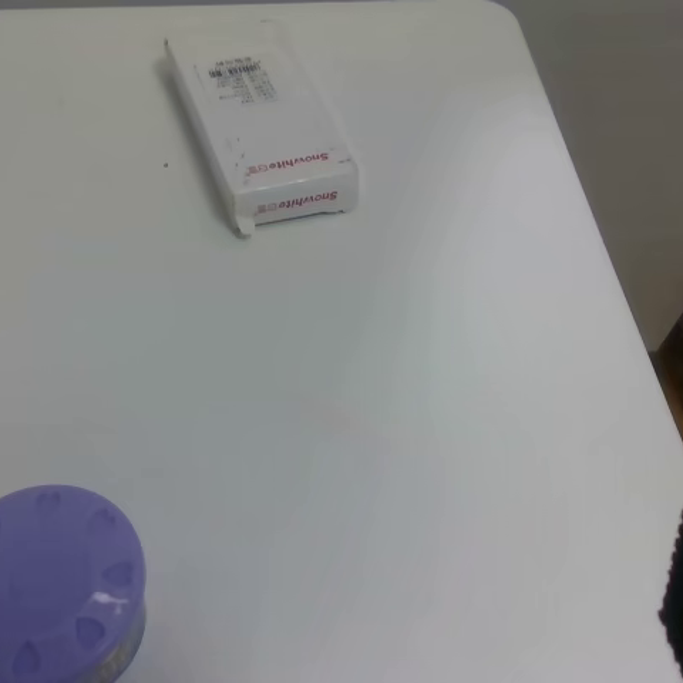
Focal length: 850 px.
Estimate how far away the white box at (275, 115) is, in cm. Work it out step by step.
Real size ≈ 8.0 cm
Opposite edges: (202, 146), (321, 97)
Apparent size = sqrt((321 - 202)^2 + (146 - 97)^2) = 129 px
Depth = focal length * real size / apparent size = 850 * 8.0 / 129 = 52.7 cm
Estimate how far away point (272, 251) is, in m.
0.488
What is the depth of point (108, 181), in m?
0.516
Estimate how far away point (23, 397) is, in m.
0.424
